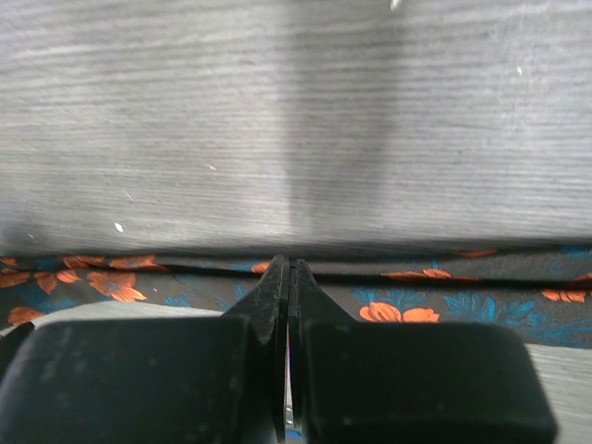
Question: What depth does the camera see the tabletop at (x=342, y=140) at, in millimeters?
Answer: 129

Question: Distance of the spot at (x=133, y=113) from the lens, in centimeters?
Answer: 14.6

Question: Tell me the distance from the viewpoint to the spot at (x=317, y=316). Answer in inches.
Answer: 3.3

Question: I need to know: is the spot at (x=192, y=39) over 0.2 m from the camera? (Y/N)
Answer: N

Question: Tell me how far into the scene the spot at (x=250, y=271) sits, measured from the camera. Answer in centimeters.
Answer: 18.4

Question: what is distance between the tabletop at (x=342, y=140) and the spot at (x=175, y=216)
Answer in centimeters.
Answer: 9.7

